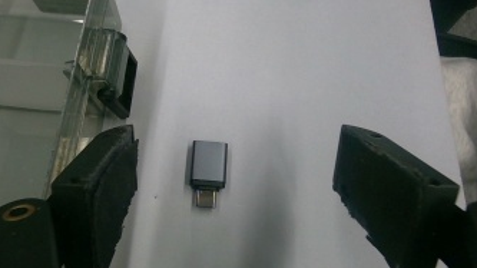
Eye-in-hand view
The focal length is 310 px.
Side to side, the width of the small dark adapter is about 1.4 cm.
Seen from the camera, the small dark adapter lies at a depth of 12.7 cm.
